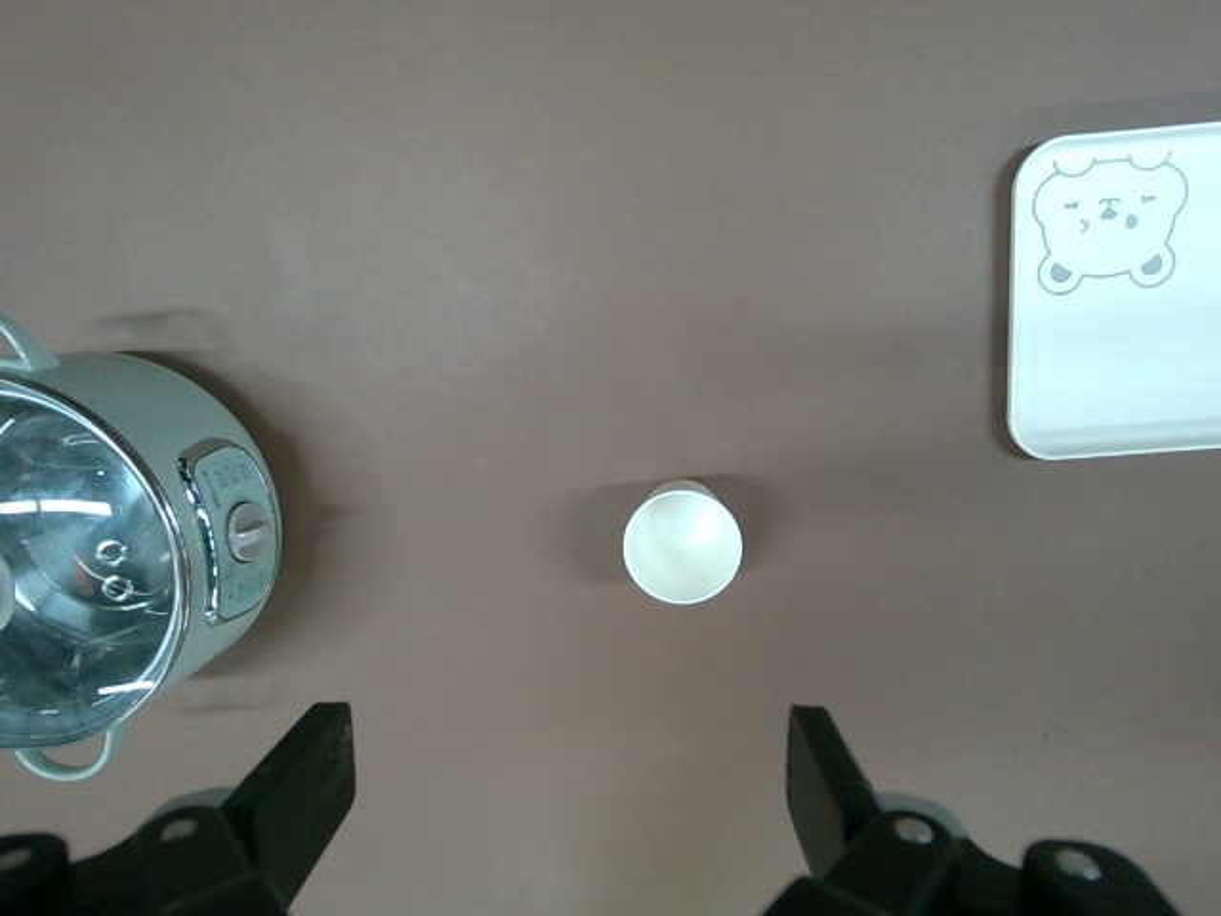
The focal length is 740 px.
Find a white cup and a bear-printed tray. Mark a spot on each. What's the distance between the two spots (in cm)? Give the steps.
White cup: pixel (680, 539), depth ≈ 50.9 cm
Bear-printed tray: pixel (1117, 210), depth ≈ 50.6 cm
Offset in the image plane ≈ 37.7 cm
Depth offset = 50.9 - 50.6 = 0.3 cm
Distance = sqrt(offset in the image plane^2 + depth offset^2) = sqrt(37.7^2 + 0.3^2) = 37.7 cm
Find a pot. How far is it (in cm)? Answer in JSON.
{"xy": [159, 468], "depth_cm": 44.5}
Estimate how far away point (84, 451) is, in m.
0.480
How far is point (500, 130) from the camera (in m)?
0.514
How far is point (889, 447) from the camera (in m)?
0.546
